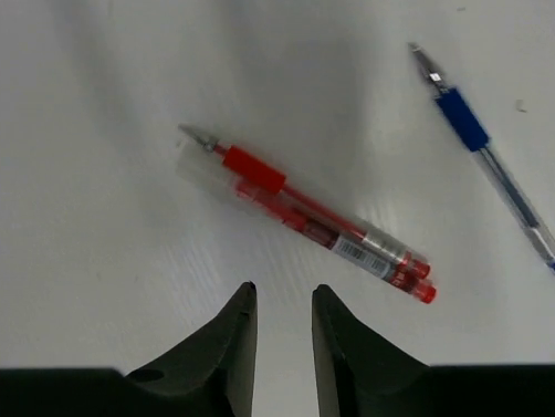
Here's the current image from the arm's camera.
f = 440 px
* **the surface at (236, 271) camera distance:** 0.226 metres
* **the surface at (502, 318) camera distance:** 0.221 metres
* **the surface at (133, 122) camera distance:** 0.209 metres
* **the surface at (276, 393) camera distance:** 0.245 metres
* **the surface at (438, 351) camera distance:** 0.230 metres
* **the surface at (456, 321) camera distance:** 0.224 metres
